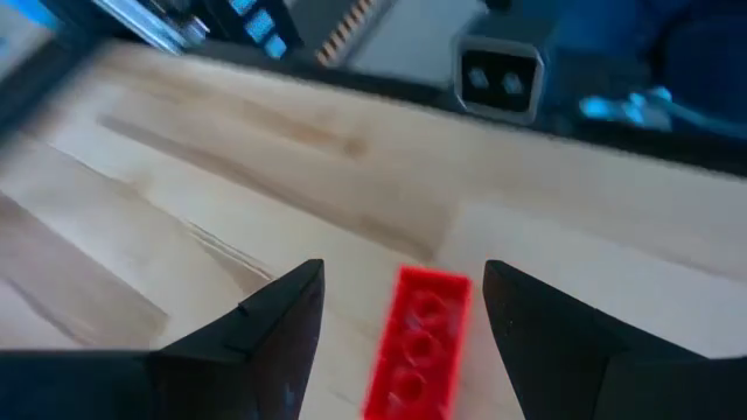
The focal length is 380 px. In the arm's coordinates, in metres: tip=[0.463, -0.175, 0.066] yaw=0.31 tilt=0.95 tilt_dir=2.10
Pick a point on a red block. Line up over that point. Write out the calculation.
Red block: at (413, 383)
Spot straight below the gripper: (439, 325)
Gap right in the picture: about -0.012 m
Gap up in the picture: about -0.020 m
Picture right, in the arm's axes = (cos(yaw), sin(yaw)) = (cos(0.31), sin(0.31)) = (0.952, 0.305)
Picture up, in the arm's axes = (-sin(yaw), cos(yaw)) = (-0.305, 0.952)
Move = gap right * picture right + gap up * picture up = -0.012 * (0.952, 0.305) + (-0.020) * (-0.305, 0.952) = (-0.005, -0.023) m
Target = tip + move = (0.463, -0.175) + (-0.005, -0.023) = (0.458, -0.198) m
Distance to move = sqrt((-0.005)^2 + (-0.023)^2) = 0.024 m
Already lined up (within 0.02 m)? 0.024 >= 0.02, so no
